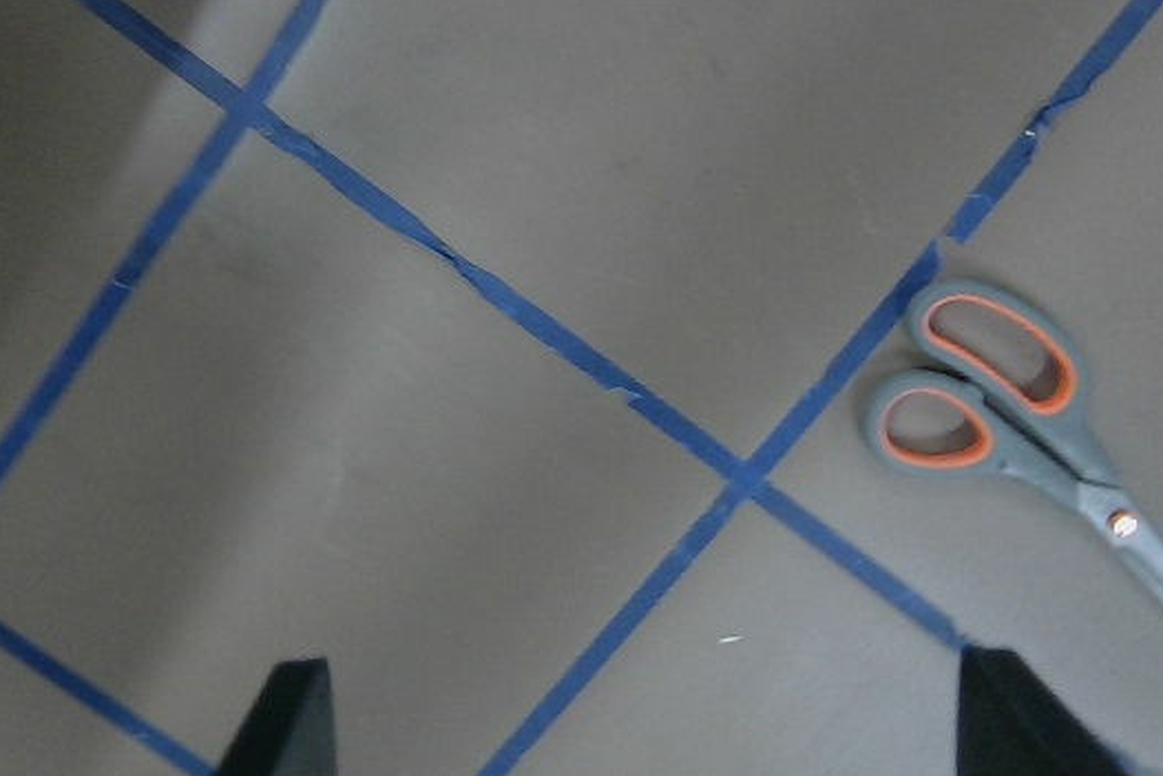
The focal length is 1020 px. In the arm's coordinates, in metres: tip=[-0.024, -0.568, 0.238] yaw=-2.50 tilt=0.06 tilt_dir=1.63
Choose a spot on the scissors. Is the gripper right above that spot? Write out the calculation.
Scissors: pixel (1022, 430)
Spot straight below the gripper: (616, 369)
Error right in the picture ≈ 0.155 m
Error up in the picture ≈ -0.026 m
Picture right, in the arm's axes = (cos(yaw), sin(yaw)) = (cos(-2.50), sin(-2.50)) = (-0.801, -0.598)
Picture up, in the arm's axes = (-sin(yaw), cos(yaw)) = (0.598, -0.801)
Move = error right × picture right + error up × picture up = 0.155 × (-0.801, -0.598) + (-0.026) × (0.598, -0.801) = (-0.140, -0.072) m
New position = tip + move = (-0.024, -0.568) + (-0.140, -0.072) = (-0.164, -0.640) m
Distance to move = √((-0.140)² + (-0.072)²) = 0.157 m
Lined up (within 0.02 m)? 0.157 ≥ 0.02, so no
